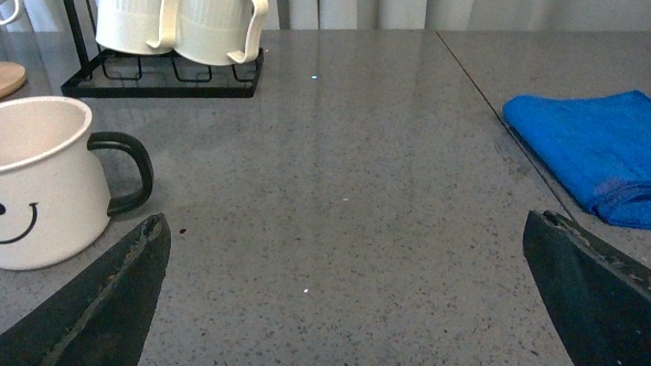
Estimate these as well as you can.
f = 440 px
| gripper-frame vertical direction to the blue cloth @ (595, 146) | Down |
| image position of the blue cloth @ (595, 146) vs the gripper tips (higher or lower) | Higher |
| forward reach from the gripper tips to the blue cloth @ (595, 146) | 24.2 cm |
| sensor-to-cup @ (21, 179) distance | 24.8 cm |
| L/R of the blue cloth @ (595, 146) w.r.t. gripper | Right |
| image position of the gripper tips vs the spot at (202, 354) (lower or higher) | Higher |
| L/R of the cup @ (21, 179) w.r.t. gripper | Left |
